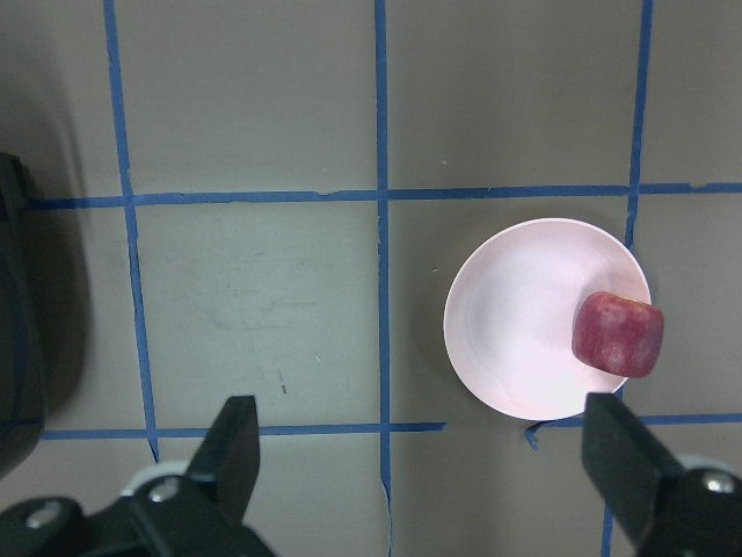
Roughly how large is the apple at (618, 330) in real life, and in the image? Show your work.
Actual size ≈ 6.6 cm
Opposite edges: (607, 371), (627, 299)
Size in the image = √((627 − 607)² + (371 − 299)²) = 75 px
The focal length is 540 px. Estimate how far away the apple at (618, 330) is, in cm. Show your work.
Depth = focal length × actual size ÷ size in the image = 540 × 6.6 ÷ 75 = 47.5 cm
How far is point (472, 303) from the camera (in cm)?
52.8
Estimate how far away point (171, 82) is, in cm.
49.1
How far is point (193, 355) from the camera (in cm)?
54.1
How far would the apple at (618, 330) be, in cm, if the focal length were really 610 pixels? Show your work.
Depth = focal length × actual size ÷ size in the image = 610 × 6.6 ÷ 75 = 53.7 cm
